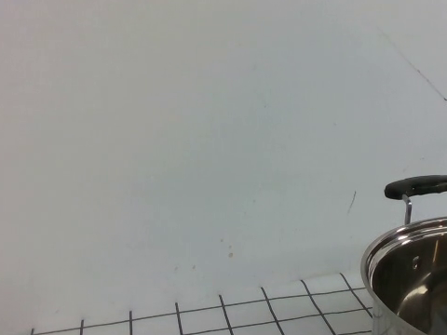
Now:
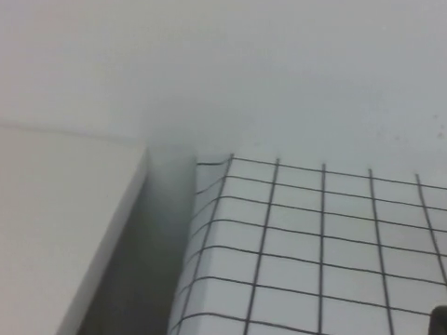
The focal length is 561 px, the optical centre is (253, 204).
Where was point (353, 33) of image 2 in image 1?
[119, 190]
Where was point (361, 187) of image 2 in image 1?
[170, 326]
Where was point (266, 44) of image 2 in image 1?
[37, 219]
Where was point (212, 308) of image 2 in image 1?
out of view
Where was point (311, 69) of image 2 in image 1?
[89, 230]
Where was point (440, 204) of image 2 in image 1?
[244, 320]
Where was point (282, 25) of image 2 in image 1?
[47, 199]
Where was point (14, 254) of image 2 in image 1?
out of view
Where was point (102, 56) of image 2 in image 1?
out of view
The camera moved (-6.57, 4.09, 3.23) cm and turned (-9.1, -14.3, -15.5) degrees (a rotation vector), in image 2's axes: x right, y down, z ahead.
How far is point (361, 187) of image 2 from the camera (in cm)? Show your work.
Same point in image 1: (170, 326)
Lens distortion: small
Without the rotation = (170, 326) rotated by (9.1, 14.3, 15.5) degrees = (293, 228)
Parallax in x = 293 - 361 = -68 px
Pixels from centre = 293 - 253 = 40 px
Depth = (focal length × move right - pixels from centre × move ahead) / parallax = (561 × (-6.57) - 40 × 3.23) / (-68) = (-3685.77 - 129.2) / (-68) = -3814.97 / (-68) = 56.1 cm
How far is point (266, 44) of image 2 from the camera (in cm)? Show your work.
Same point in image 1: (37, 219)
Lens distortion: small
Without the rotation = (37, 219) rotated by (9.1, 14.3, 15.5) degrees = (199, 94)
Parallax in x = 199 - 266 = -67 px
Pixels from centre = 199 - 253 = -54 px
Depth = (focal length × move right - pixels from centre × move ahead) / parallax = (561 × (-6.57) - (-54) × 3.23) / (-67) = (-3685.77 - (-174.42)) / (-67) = -3511.35 / (-67) = 52.4 cm
